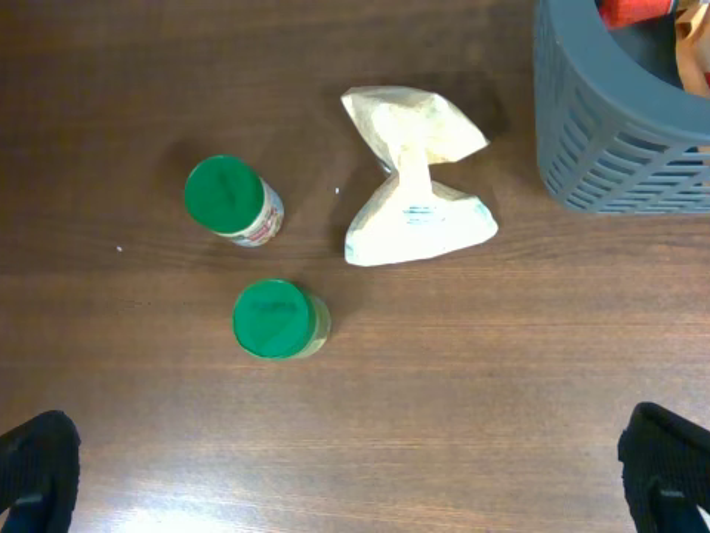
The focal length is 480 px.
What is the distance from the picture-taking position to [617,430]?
1.334ft

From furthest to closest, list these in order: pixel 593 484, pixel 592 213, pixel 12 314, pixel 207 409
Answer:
pixel 12 314 → pixel 207 409 → pixel 592 213 → pixel 593 484

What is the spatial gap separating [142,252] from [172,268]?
0.040 meters

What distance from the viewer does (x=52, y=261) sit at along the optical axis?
1.772 ft

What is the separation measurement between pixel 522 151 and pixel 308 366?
29.5cm

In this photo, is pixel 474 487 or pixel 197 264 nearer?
pixel 474 487

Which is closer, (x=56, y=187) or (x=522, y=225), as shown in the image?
(x=522, y=225)

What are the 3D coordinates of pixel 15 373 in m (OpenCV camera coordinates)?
(-0.362, 0.115, 0.525)

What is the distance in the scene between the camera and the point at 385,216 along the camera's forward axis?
0.424m

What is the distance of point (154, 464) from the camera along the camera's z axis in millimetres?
479

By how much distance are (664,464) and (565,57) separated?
0.538 feet

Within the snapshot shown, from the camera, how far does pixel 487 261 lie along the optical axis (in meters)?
0.452

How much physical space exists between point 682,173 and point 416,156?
20.7 cm

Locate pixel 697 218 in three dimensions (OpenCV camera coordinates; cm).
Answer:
(31.4, -4.4, 42.3)

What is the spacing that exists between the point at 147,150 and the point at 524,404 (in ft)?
1.554

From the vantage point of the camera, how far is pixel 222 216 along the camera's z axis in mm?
420

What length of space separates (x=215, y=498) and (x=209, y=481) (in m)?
0.016

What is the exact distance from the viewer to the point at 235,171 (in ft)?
1.390

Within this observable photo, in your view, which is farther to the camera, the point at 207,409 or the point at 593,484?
the point at 207,409

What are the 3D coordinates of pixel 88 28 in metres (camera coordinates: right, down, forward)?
(-0.321, -0.286, 0.588)

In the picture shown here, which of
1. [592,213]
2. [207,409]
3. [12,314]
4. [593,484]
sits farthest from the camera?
[12,314]

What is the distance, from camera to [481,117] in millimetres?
477

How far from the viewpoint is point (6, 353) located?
531 mm
